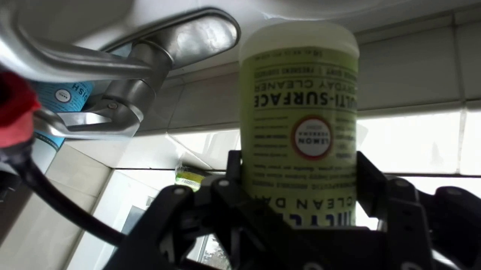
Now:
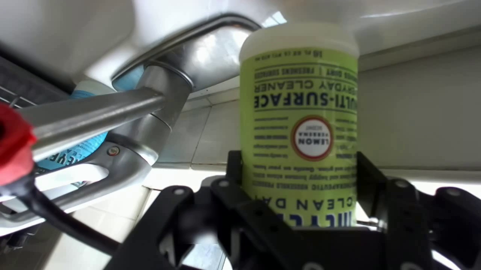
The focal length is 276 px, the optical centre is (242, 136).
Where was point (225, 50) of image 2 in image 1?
[206, 35]
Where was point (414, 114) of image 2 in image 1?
hidden
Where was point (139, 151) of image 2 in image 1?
[132, 109]
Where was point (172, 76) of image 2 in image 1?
[157, 54]
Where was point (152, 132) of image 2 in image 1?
[142, 94]
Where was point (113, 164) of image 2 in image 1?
[114, 115]
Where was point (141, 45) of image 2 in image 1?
[132, 26]
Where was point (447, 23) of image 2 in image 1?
[349, 26]
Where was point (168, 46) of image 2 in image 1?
[158, 28]
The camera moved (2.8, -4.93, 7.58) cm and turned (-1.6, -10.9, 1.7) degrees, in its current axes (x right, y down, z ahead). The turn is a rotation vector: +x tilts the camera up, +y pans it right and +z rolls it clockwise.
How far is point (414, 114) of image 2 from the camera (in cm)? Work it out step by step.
In image 1: hidden, so can't triangulate
Depth by eye ≈ 16.4 cm
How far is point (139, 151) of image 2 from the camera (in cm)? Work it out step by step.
In image 1: (132, 109)
Lens distortion: small
Without the rotation = (132, 109) rotated by (1.6, 10.9, -1.7) degrees = (188, 105)
Parallax in x = 188 - 139 = 49 px
Pixels from centre = 188 - 242 = -54 px
Depth = (focal length * move right - pixels from centre * move ahead) / parallax = (276 * 2.8 - (-54) * 7.58) / 49 = (772.8 - (-409.32)) / 49 = 1182.12 / 49 = 24.1 cm
